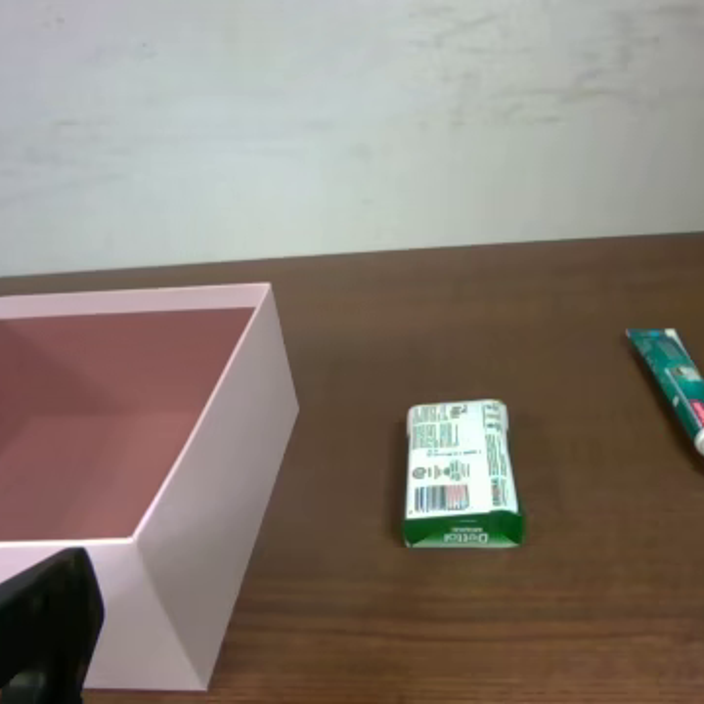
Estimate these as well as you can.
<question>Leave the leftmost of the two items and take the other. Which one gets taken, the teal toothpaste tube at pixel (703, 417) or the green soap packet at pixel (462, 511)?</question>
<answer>the teal toothpaste tube</answer>
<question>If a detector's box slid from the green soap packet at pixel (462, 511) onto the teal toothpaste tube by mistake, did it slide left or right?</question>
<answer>right</answer>
